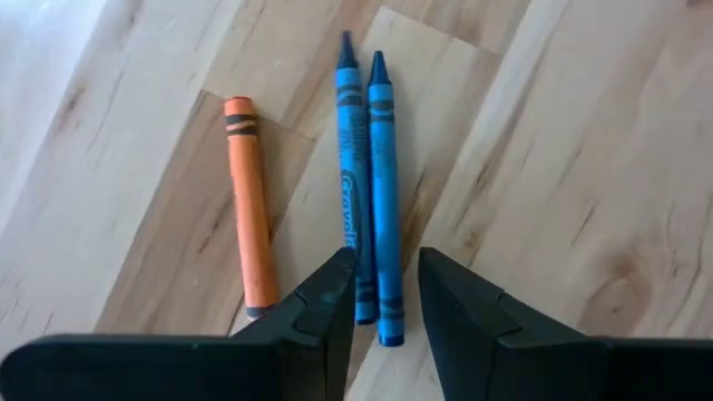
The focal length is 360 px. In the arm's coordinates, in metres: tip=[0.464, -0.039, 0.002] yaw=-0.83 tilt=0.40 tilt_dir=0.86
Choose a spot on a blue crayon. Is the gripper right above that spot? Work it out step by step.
Blue crayon: pixel (381, 212)
Going straight down, the gripper lands at: (392, 265)
Offset right in the image ≈ -0.003 m
Offset up in the image ≈ 0.016 m
Image right, in the arm's axes = (cos(yaw), sin(yaw)) = (cos(-0.83), sin(-0.83)) = (0.675, -0.738)
Image up, in the arm's axes = (-sin(yaw), cos(yaw)) = (0.738, 0.675)
Move = offset right × image right + offset up × image up = -0.003 × (0.675, -0.738) + 0.016 × (0.738, 0.675) = (0.010, 0.013) m
Target = tip + move = (0.464, -0.039) + (0.010, 0.013) = (0.474, -0.026) m
Length of the move = √(0.010² + 0.013²) = 0.016 m
Lined up (within 0.02 m)? 0.016 < 0.02, so yes
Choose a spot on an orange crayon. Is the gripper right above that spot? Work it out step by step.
Orange crayon: pixel (251, 201)
Going straight down, the gripper lands at: (392, 265)
Offset right in the image ≈ -0.044 m
Offset up in the image ≈ 0.020 m
Image right, in the arm's axes = (cos(yaw), sin(yaw)) = (cos(-0.83), sin(-0.83)) = (0.675, -0.738)
Image up, in the arm's axes = (-sin(yaw), cos(yaw)) = (0.738, 0.675)
Move = offset right × image right + offset up × image up = -0.044 × (0.675, -0.738) + 0.020 × (0.738, 0.675) = (-0.015, 0.046) m
Target = tip + move = (0.464, -0.039) + (-0.015, 0.046) = (0.449, 0.007) m
Length of the move = √((-0.015)² + 0.046²) = 0.048 m
Lined up (within 0.02 m)? 0.048 ≥ 0.02, so no
